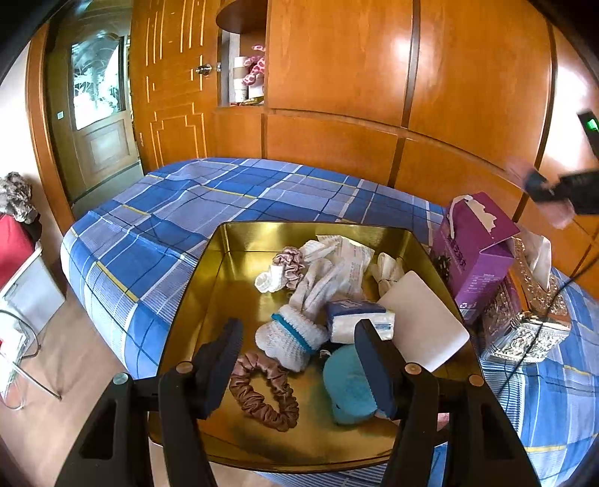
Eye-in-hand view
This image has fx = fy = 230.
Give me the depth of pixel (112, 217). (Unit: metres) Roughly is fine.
0.40 m

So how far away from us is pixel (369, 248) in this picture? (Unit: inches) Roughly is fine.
13 in

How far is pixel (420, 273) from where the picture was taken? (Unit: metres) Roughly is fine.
0.28 m

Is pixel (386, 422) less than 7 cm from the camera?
no

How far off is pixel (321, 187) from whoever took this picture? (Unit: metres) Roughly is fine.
0.50 m

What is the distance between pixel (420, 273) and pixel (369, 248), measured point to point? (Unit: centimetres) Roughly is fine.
8 cm

